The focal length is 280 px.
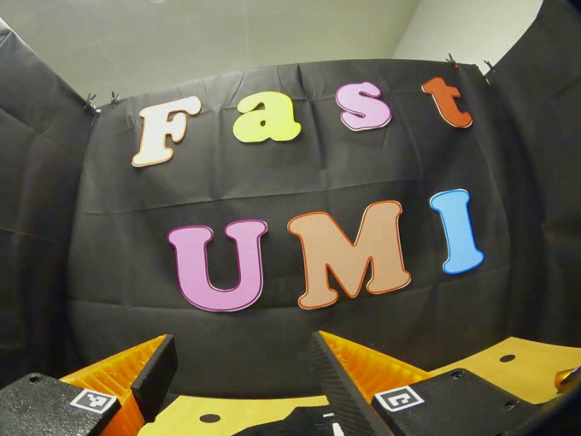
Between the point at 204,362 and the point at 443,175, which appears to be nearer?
the point at 204,362

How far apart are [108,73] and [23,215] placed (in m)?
2.07

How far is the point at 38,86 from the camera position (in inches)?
19.83

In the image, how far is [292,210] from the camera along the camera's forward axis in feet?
2.46

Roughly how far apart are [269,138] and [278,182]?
0.592 ft

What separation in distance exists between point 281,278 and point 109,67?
8.033 feet

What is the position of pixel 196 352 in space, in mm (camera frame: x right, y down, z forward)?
(-247, 442, 649)

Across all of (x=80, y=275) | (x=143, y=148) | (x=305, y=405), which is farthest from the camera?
(x=143, y=148)

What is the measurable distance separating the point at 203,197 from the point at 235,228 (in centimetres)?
15.3

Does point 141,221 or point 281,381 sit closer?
point 281,381

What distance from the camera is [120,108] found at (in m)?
0.94

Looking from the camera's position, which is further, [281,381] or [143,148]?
[143,148]

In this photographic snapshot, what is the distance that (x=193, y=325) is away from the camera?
2.188ft

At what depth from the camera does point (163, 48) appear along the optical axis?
5.278ft

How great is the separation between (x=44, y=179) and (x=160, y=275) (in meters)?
0.55

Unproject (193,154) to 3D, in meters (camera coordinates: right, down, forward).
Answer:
(-0.319, -0.241, 0.834)

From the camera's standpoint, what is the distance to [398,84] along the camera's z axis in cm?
86.7

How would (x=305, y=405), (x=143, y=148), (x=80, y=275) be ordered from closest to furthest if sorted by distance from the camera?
(x=305, y=405)
(x=80, y=275)
(x=143, y=148)

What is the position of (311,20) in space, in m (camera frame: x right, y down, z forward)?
(0.252, -1.721, 1.567)

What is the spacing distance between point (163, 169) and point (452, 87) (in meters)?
1.19

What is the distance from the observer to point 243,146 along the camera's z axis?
2.721ft

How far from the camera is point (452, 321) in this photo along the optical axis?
65.5 centimetres

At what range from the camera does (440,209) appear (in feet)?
2.36
